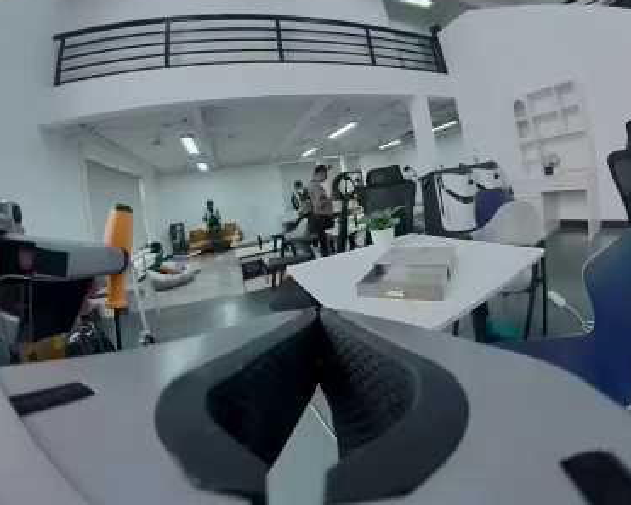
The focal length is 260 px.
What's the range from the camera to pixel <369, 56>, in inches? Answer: Pixel <369, 56> sits about 125.5 in away.
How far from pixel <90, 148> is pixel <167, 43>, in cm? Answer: approx 216.8 cm
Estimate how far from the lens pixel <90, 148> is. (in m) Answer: Depth: 3.144 m.
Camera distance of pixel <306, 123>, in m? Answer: Looks like 4.658 m.
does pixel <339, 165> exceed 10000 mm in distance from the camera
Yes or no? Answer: No.
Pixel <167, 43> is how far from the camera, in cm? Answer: 231.9 cm, roughly.
